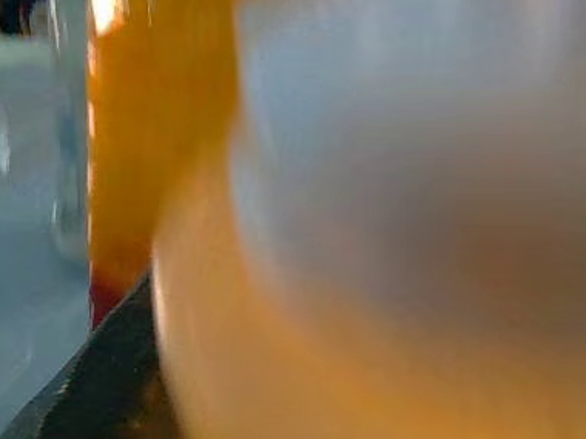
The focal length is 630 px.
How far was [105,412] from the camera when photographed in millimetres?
59

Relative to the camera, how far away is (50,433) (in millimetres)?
59

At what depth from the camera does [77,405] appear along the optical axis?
60mm

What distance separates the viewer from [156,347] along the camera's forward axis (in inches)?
2.51

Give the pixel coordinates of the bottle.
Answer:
(481, 351)

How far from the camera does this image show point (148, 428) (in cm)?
6.0

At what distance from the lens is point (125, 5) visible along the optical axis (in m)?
0.13
